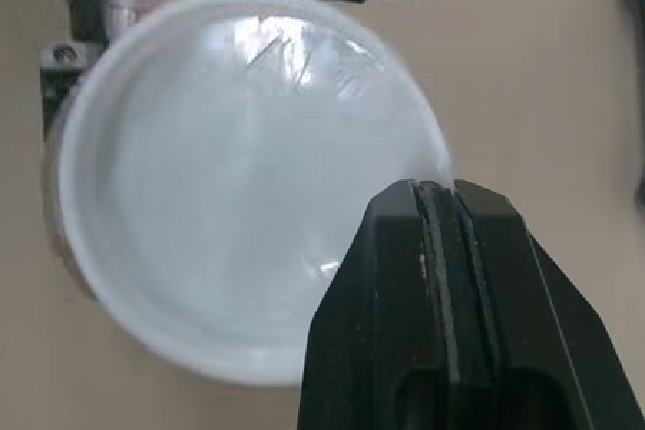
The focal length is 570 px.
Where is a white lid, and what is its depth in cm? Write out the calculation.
Location: (238, 128)
Endpoints: (120, 323), (352, 22)
Apparent size = √((352 - 120)² + (323 - 22)²) = 380 px
Actual size ≈ 6.7 cm
Depth = focal length × actual size / apparent size = 570 × 6.7 / 380 = 10.1 cm
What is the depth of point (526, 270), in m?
0.067
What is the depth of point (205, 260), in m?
0.104
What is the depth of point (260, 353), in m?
0.102
